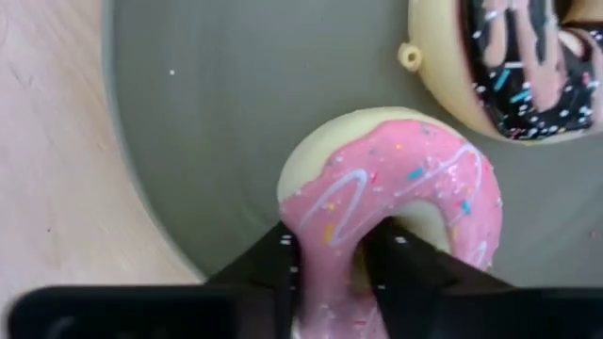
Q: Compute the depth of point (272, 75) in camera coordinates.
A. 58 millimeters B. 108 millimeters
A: B
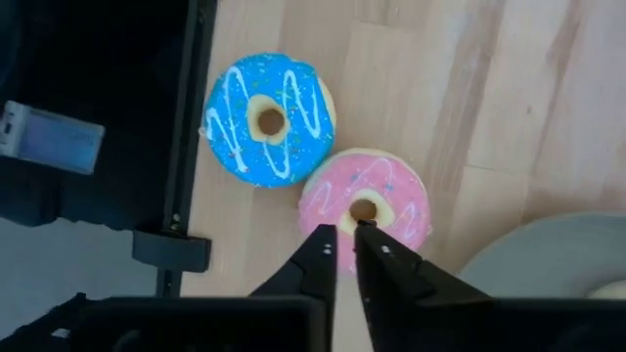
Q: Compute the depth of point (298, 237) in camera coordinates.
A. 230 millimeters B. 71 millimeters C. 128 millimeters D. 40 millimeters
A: A
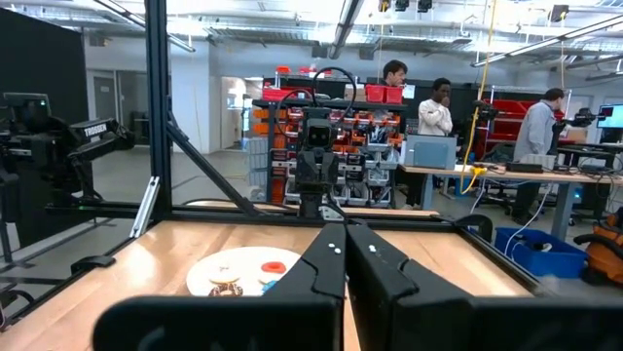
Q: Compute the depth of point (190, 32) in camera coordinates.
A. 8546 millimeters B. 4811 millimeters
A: B
